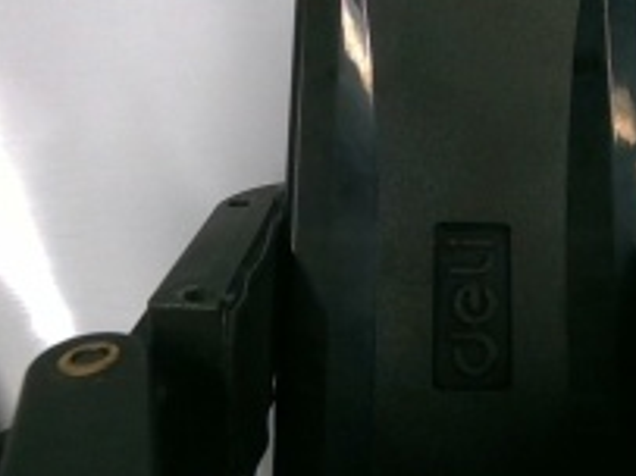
Input: If I drew a straight line from the black eraser at (458,217) to pixel (368,98), how long would it be, in cm? Round it.
Output: 2
Input: Measured from the camera, is pixel (111,192) farther than pixel (612,39)?
Output: yep
Input: Would pixel (274,180) be farther from the viewpoint than pixel (368,98)?
Output: yep
Input: Estimate how far from the lens the black eraser at (458,217) is. Use cm. Round it.
Output: 8
Input: Report the depth value at pixel (336,443). Use cm. Round it.
Output: 8
Input: How far into the scene is pixel (198,295), counting from the camera, in cm? Round it.
Output: 7
